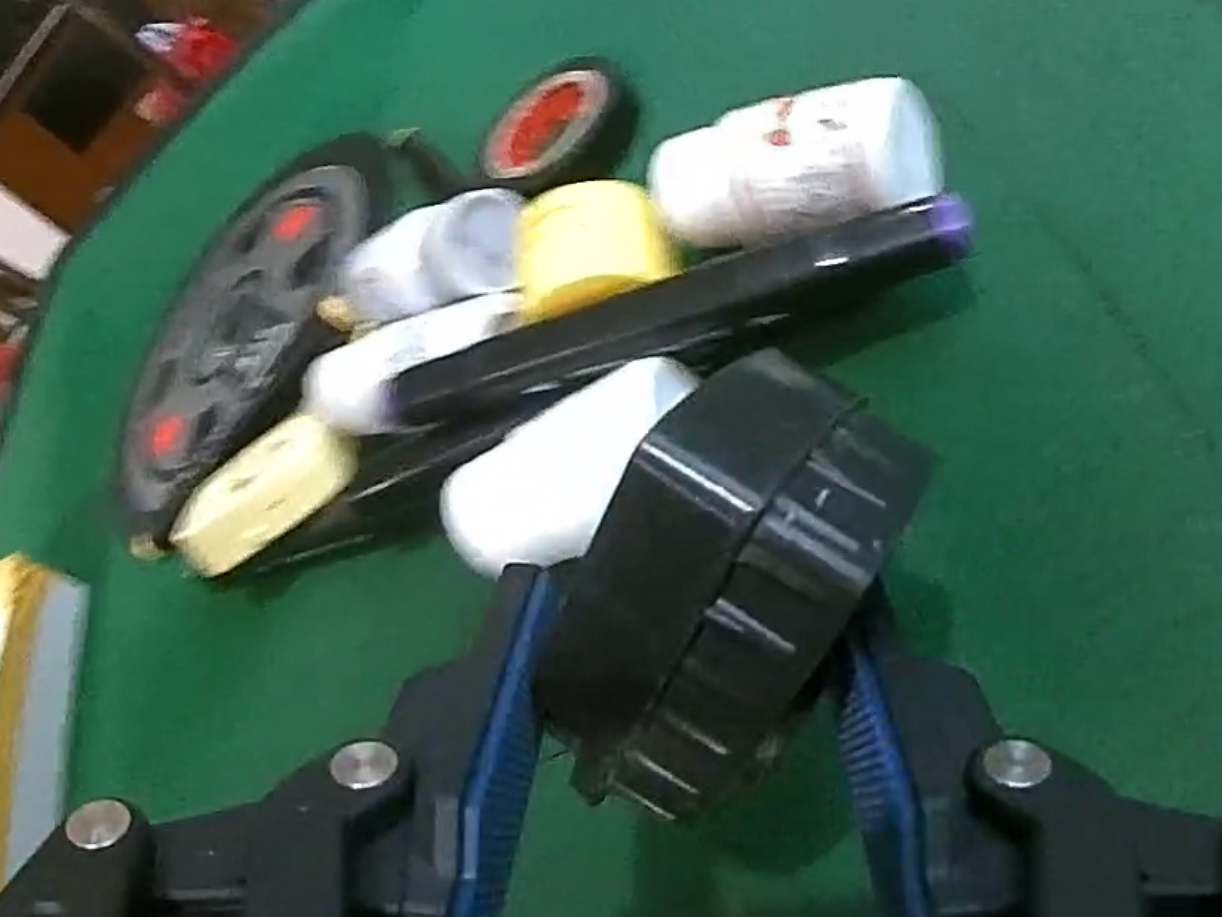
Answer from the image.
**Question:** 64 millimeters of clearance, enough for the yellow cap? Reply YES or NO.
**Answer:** YES

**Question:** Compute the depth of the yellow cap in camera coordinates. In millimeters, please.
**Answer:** 224

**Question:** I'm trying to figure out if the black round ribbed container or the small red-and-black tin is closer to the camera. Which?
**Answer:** black round ribbed container

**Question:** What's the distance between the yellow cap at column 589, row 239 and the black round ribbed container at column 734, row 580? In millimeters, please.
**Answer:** 148

